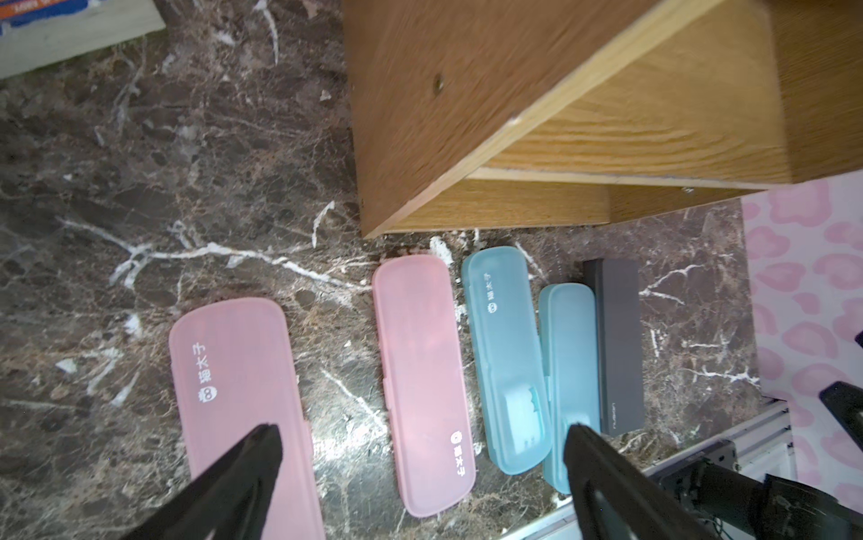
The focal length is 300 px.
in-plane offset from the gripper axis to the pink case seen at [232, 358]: left by 135 millimetres; down by 63 millimetres
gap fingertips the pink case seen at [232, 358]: 182 millimetres
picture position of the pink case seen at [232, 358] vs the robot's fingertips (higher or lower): higher
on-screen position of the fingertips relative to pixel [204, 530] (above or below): above
